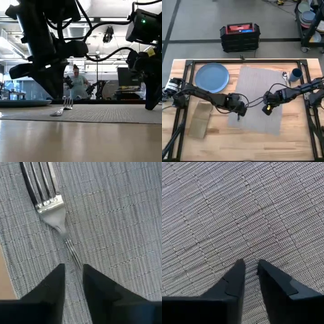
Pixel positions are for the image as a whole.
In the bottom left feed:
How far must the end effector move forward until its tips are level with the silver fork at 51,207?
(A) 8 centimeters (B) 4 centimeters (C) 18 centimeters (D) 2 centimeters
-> (B)
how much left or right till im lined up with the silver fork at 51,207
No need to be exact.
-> left: 2 centimeters
